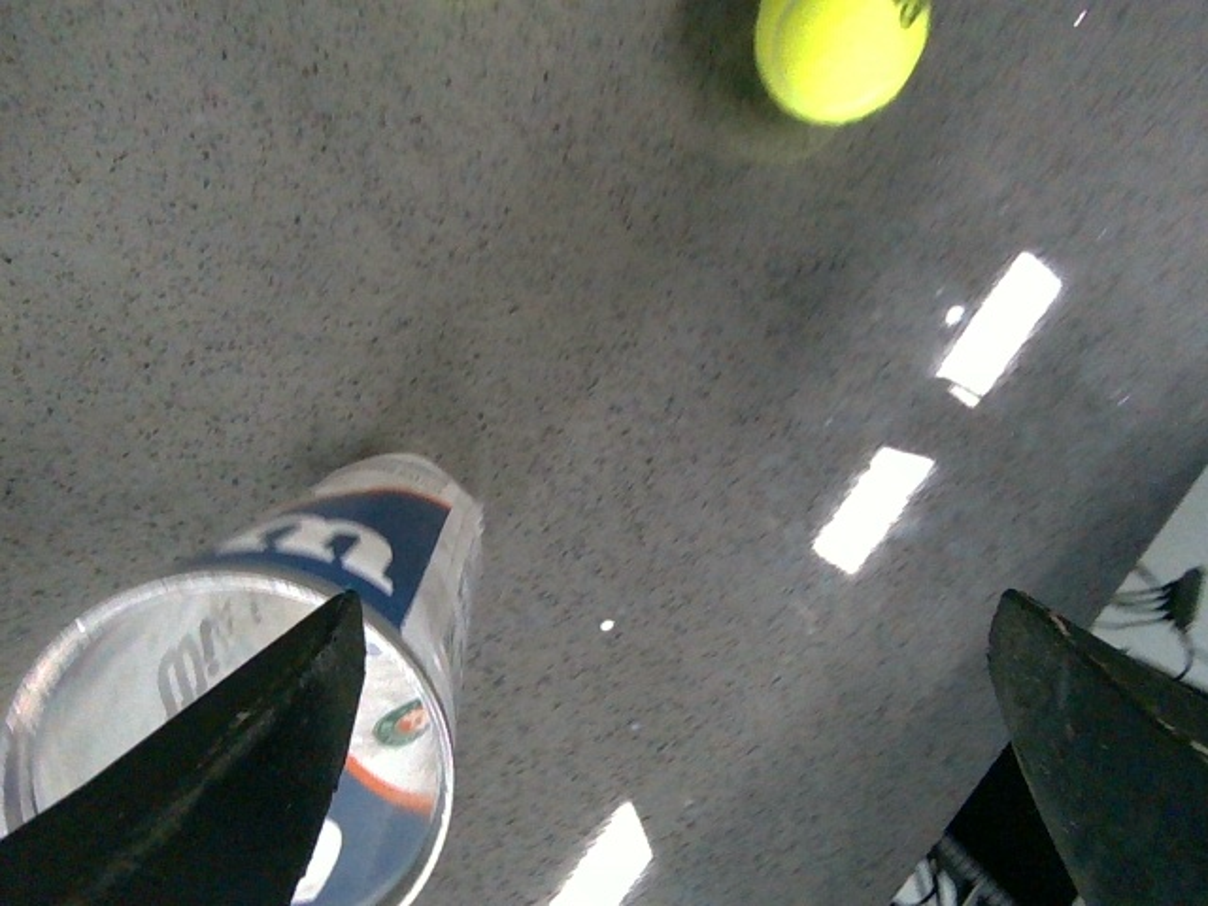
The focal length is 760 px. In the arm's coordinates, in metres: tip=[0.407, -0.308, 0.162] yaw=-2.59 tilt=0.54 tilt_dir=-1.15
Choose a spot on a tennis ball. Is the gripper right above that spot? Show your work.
Tennis ball: pixel (833, 57)
Spot straight below the gripper: (573, 517)
Gap right in the picture: about 0.085 m
Gap up in the picture: about 0.173 m
Picture right, in the arm's axes = (cos(yaw), sin(yaw)) = (cos(-2.59), sin(-2.59)) = (-0.852, -0.524)
Picture up, in the arm's axes = (-sin(yaw), cos(yaw)) = (0.524, -0.852)
Move = gap right * picture right + gap up * picture up = 0.085 * (-0.852, -0.524) + 0.173 * (0.524, -0.852) = (0.018, -0.192) m
New position = tip + move = (0.407, -0.308) + (0.018, -0.192) = (0.425, -0.500) m
Distance to move = sqrt(0.018^2 + (-0.192)^2) = 0.193 m
Lined up (within 0.02 m)? 0.193 >= 0.02, so no
